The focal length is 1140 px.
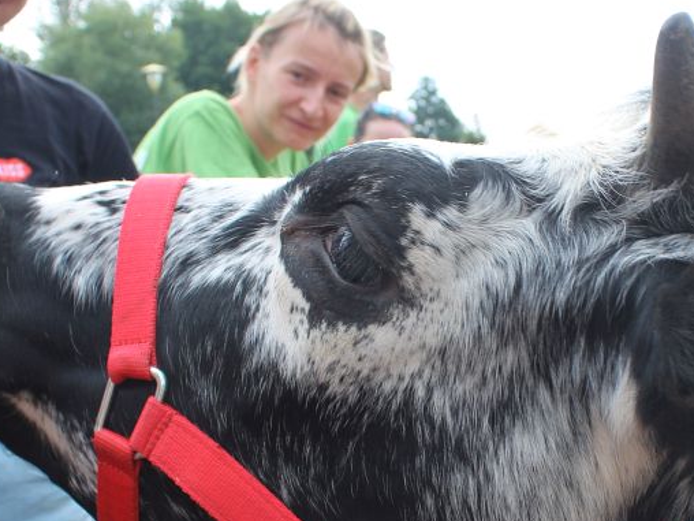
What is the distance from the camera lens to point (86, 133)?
3.11 metres

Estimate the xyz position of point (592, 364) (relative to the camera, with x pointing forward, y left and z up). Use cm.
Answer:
(166, -36, -15)

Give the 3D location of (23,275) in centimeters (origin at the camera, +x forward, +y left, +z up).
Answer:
(202, 54, -3)

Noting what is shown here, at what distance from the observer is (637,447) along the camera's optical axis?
1.62 m

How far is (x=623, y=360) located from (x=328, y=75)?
271 cm

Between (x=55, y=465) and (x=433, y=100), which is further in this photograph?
(x=433, y=100)

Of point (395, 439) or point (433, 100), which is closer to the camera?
point (395, 439)

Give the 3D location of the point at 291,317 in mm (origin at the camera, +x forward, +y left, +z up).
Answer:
(1780, 84, -90)

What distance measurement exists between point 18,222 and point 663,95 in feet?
3.73

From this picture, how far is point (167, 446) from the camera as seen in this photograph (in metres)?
1.79

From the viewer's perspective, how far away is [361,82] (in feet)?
14.9

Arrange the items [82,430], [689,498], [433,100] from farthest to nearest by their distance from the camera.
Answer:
1. [433,100]
2. [82,430]
3. [689,498]

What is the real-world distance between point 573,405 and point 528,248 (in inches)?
9.9

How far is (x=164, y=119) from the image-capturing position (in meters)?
3.81

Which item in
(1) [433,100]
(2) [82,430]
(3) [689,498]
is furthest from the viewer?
(1) [433,100]

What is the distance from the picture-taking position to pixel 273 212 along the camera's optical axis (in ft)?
6.33

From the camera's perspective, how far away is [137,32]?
172ft

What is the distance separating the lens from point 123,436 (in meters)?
1.84

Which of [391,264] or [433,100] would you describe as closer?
[391,264]

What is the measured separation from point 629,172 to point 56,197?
1.05 meters

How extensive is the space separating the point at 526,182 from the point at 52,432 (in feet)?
2.93

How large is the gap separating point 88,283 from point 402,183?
58cm

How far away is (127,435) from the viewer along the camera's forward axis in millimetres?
1844
